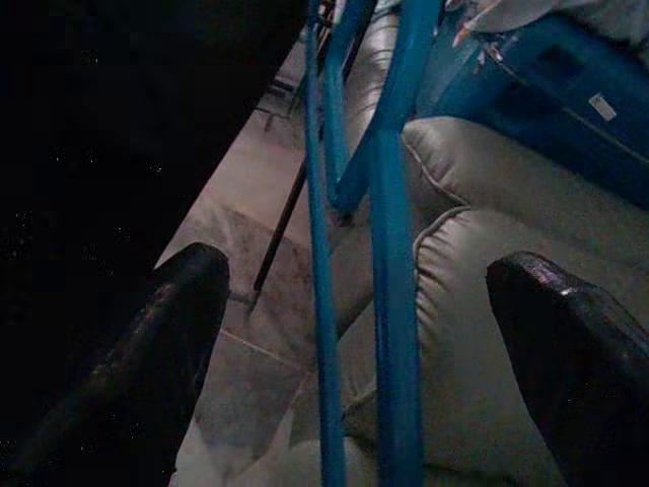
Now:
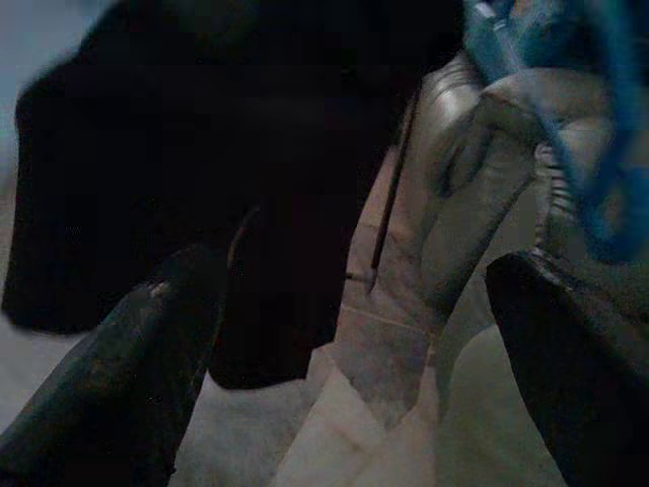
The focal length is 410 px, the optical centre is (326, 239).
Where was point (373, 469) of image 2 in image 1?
out of view
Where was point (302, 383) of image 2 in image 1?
hidden
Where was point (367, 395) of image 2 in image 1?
[213, 437]
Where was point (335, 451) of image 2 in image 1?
out of view
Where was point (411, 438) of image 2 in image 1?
out of view
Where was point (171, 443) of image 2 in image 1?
on the gripper
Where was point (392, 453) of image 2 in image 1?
out of view
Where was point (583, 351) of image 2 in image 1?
on the gripper
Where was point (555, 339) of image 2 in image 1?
on the gripper
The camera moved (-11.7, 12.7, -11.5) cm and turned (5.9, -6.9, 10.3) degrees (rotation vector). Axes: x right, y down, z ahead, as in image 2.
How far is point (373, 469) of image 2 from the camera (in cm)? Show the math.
In image 1: out of view, so can't triangulate
Depth ≈ 68.8 cm
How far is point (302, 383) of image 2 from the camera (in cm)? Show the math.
In image 1: hidden, so can't triangulate
Depth ≈ 76.7 cm
